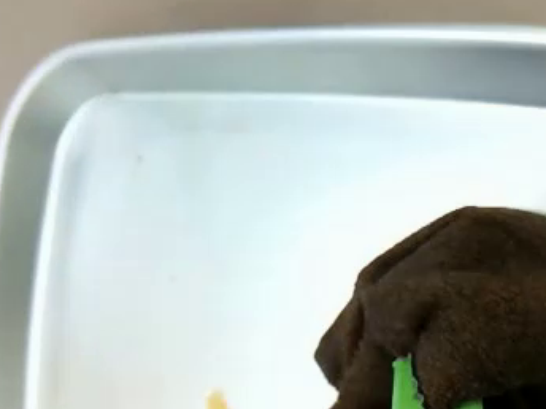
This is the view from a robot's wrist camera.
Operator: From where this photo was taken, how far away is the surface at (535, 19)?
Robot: Around 169 mm.
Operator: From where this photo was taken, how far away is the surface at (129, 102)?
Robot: Around 245 mm.
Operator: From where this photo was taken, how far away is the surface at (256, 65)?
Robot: Around 203 mm.
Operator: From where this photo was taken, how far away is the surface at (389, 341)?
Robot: Around 125 mm.
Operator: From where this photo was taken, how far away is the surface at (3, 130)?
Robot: Around 250 mm.
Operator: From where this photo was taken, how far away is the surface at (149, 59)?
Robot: Around 221 mm.
